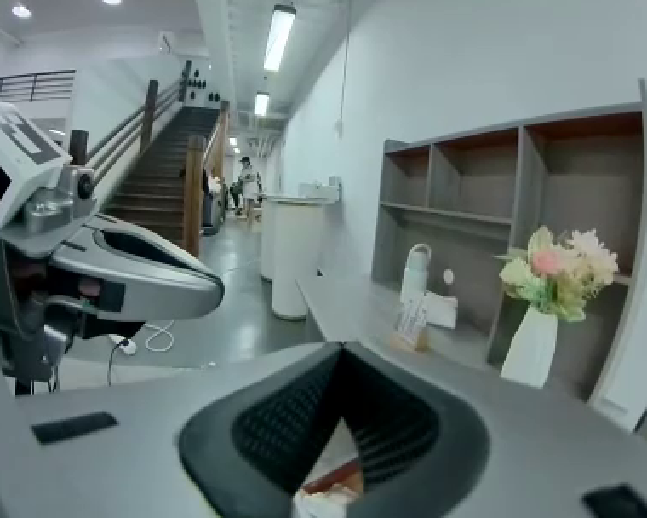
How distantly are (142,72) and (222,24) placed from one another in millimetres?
2583

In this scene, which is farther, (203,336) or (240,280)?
(240,280)

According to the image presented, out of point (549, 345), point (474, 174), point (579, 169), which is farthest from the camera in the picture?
point (474, 174)

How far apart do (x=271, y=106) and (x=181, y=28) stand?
6.907ft

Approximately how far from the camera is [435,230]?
86.9cm

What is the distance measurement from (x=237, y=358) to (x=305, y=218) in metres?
0.822

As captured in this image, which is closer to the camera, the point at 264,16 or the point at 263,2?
the point at 263,2

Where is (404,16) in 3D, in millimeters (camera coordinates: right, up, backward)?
(395, 1214, -911)

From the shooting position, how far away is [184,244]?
2597mm

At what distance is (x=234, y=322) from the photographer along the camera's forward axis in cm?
152.5

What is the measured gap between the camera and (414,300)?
649 mm

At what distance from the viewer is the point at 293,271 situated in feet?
5.108

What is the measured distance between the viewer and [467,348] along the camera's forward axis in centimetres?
60.1

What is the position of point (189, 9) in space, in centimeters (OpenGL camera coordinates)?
(-209.4, 355.0, -251.1)

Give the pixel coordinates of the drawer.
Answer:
(332, 479)

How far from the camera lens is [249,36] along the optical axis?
2302 mm

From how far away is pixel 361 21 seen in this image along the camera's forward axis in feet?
4.490

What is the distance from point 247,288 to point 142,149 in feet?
11.902
